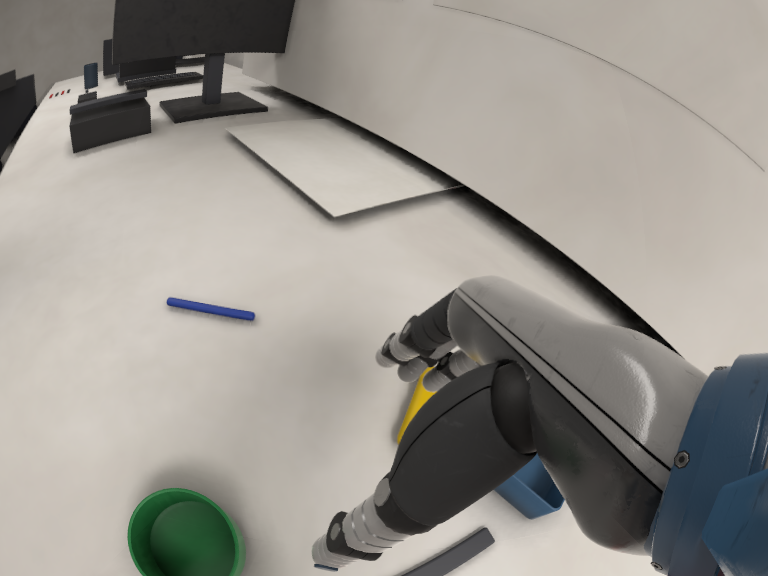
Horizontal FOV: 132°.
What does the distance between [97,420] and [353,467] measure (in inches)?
11.42

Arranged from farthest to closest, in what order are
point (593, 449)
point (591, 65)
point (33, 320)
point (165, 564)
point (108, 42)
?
1. point (108, 42)
2. point (591, 65)
3. point (33, 320)
4. point (165, 564)
5. point (593, 449)

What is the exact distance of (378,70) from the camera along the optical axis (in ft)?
2.606

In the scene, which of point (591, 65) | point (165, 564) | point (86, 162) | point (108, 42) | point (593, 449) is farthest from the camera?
point (108, 42)

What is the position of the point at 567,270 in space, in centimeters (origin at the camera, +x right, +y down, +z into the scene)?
(45.6, -4.3, 74.4)

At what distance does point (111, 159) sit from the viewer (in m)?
0.621

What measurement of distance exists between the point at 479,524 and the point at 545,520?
0.302 ft

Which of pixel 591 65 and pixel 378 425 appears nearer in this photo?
pixel 378 425

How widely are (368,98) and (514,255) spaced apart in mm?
600

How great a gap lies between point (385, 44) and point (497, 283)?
2.924ft

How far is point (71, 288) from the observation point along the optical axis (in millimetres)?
346

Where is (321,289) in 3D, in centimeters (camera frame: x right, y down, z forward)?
(-9.2, 0.2, 48.7)

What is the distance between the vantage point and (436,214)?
0.757m

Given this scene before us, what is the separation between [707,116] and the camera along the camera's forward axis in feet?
1.076

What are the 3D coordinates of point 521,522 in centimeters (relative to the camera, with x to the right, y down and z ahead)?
(15.6, 26.7, 29.3)

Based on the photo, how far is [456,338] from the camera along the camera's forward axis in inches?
5.93

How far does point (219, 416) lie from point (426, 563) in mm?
259

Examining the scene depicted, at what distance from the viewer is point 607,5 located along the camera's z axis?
0.362 metres

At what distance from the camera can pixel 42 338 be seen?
0.277 metres

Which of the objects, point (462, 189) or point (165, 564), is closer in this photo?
point (165, 564)

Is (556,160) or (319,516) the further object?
(556,160)

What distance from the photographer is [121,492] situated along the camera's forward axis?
0.210 meters

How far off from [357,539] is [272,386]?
25.9 cm
